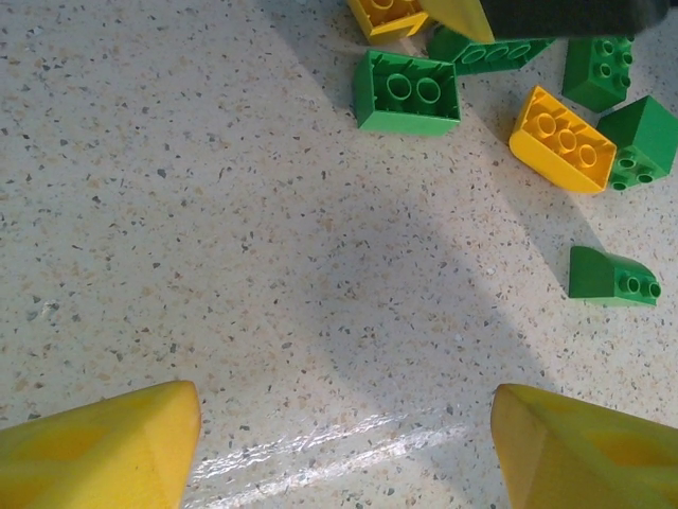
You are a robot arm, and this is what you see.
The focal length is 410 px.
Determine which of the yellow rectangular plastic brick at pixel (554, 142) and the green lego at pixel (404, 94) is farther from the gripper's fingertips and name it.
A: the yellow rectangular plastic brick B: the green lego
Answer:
A
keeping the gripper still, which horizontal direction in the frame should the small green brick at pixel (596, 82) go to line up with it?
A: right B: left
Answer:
B
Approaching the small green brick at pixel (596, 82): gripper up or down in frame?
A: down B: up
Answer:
B
